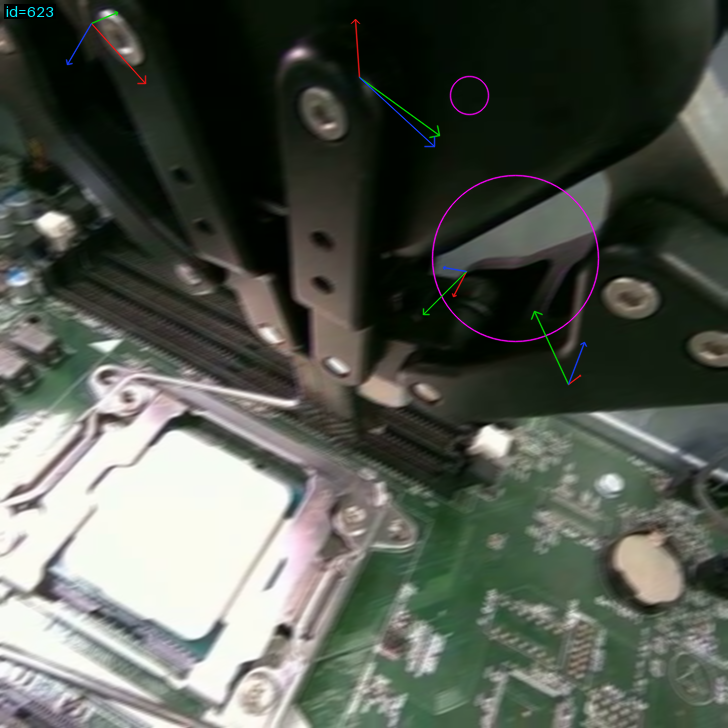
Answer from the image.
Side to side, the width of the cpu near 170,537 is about 4.3cm.
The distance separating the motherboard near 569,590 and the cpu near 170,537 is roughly 10.4cm.
